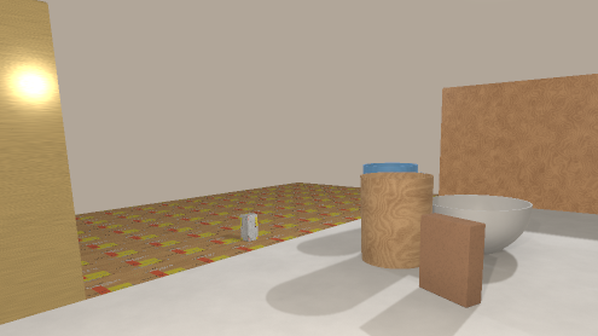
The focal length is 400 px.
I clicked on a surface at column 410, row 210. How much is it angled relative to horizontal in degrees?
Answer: about 89°
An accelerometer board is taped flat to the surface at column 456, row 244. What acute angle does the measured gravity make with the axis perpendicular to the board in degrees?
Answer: about 90°
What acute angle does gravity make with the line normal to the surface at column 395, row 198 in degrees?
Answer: about 89°
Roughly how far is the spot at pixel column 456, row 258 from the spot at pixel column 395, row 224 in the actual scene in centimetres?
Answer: about 11 cm
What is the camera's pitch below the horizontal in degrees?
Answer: about 5°
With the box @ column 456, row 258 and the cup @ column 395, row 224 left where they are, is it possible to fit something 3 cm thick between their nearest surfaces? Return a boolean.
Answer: true
